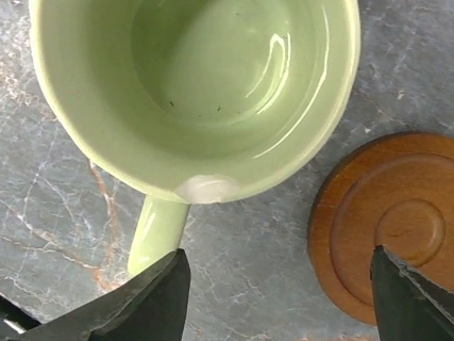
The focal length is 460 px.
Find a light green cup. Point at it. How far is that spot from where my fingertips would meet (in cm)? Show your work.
Where the fingertips would meet: pixel (279, 260), depth ≈ 15.0 cm
Light green cup: pixel (195, 44), depth ≈ 20.3 cm
Forward = object depth - fingertip depth = 20.3 - 15.0 = 5.3 cm
Right of the fingertips ≈ -3.8 cm
Down from the fingertips ≈ -8.9 cm
Straight-line distance = sqrt(forward^2 + right^2 + down^2) = sqrt(5.3^2 + (-3.8)^2 + (-8.9)^2) = 11.0 cm
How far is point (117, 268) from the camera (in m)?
0.240
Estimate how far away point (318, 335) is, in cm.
26.8
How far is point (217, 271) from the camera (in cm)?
24.8
